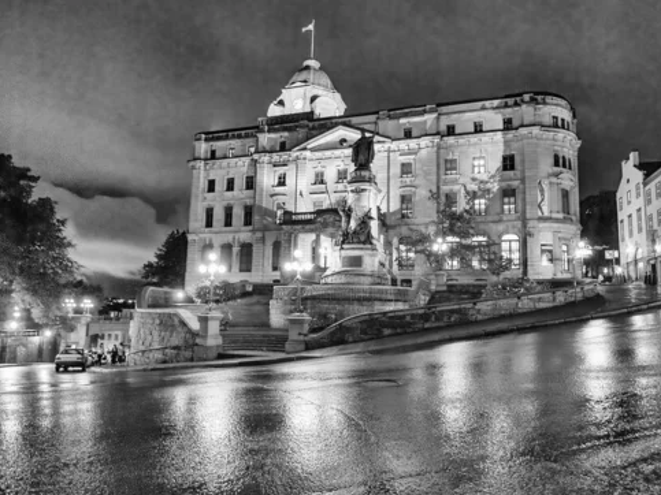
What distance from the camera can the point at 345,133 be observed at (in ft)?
181

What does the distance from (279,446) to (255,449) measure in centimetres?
25

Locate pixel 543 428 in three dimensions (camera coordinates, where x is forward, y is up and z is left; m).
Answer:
(5.09, -1.93, -2.28)

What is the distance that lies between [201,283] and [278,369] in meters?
36.7

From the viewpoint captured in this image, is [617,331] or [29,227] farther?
[29,227]

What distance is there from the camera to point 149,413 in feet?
23.8

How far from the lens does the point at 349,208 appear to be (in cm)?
3345

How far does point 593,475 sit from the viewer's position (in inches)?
144

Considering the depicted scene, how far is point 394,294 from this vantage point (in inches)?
1134

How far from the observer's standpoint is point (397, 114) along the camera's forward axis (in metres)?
55.0

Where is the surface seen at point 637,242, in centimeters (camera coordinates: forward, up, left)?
(5909, 60, -3793)

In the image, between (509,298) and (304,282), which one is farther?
(304,282)

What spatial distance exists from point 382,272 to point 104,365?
19029 mm

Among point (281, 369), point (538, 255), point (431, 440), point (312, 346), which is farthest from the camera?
point (538, 255)

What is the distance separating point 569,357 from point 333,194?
45.7 metres

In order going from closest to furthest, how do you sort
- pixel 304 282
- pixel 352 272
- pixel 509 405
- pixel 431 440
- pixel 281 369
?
pixel 431 440
pixel 509 405
pixel 281 369
pixel 352 272
pixel 304 282

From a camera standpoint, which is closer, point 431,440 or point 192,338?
point 431,440

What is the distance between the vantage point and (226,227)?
197 feet

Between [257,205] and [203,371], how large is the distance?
1734 inches

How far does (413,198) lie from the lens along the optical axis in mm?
52782

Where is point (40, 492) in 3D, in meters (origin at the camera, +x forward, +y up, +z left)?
(3.90, -1.93, 2.28)

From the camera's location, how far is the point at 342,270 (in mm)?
31764

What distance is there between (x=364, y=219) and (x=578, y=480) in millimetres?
29241
